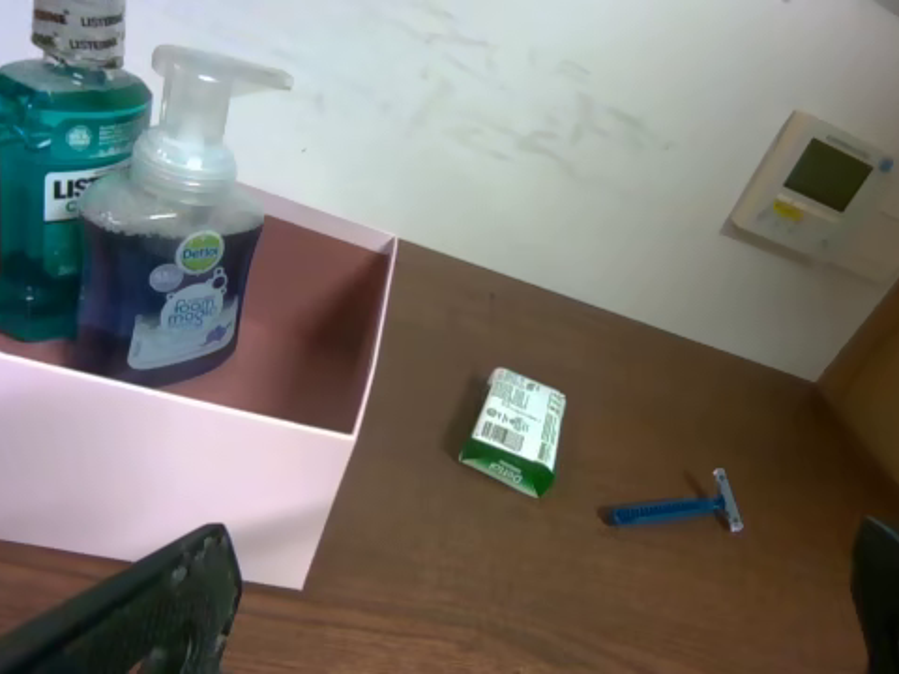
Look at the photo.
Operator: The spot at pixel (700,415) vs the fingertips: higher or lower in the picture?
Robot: Higher.
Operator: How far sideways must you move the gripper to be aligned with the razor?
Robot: 100 mm right.
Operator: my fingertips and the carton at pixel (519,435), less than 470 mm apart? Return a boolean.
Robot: True
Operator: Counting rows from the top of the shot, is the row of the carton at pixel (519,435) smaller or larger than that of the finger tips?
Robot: Smaller.
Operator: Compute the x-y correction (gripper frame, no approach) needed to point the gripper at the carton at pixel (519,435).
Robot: 7 mm left / 138 mm down.
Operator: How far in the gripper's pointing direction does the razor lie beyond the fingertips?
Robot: 256 mm.
